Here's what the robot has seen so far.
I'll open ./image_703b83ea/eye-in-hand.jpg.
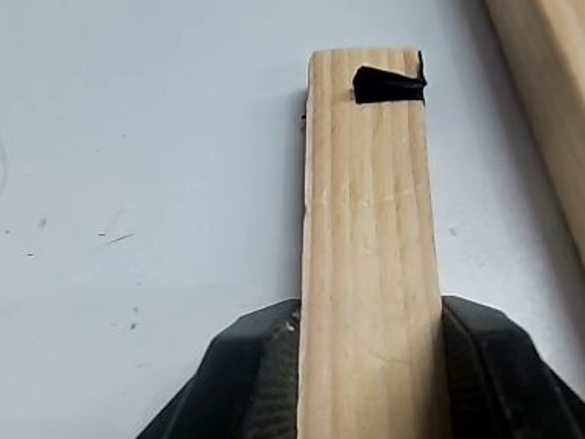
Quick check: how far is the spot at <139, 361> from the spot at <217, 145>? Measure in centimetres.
The distance is about 6.0 cm.
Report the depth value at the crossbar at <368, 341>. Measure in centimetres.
That's 8.6 cm.
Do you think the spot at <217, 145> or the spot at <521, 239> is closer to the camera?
The spot at <521, 239>, by the look of it.
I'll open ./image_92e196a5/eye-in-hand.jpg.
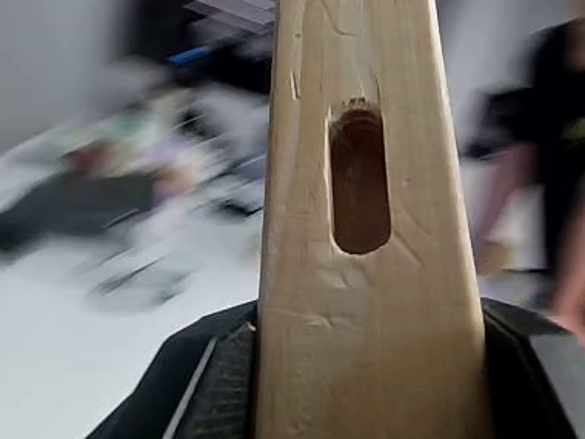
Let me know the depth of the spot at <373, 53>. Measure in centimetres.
Approximately 10.2 cm.
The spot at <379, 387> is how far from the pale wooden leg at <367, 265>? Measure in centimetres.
2.1 cm
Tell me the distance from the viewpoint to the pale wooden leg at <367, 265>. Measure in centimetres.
8.1 cm.
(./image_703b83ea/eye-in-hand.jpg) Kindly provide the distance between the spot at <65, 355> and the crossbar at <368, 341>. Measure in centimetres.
I get 7.2 cm.
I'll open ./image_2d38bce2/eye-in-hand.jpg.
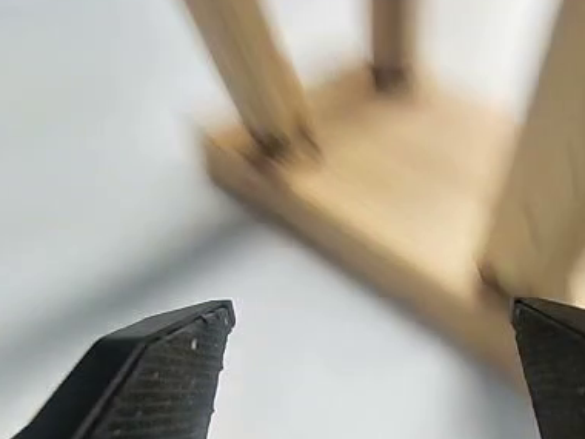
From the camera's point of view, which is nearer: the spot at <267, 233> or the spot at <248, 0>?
Closer: the spot at <248, 0>
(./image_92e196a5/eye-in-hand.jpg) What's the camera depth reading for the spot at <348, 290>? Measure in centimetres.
Close to 7.9 cm.
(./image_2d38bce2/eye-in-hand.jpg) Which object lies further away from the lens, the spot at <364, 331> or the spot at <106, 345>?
The spot at <364, 331> is the more distant one.
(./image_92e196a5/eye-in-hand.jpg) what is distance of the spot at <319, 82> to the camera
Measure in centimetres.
Around 10.1 cm.
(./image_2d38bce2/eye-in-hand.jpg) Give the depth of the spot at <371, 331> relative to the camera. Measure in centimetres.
It's roughly 18.6 cm from the lens.
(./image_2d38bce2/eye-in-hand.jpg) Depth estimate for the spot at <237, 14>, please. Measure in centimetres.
It's 20.5 cm away.
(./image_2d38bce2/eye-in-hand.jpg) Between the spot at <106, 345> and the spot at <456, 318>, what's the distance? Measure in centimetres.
That's roughly 14.0 cm.
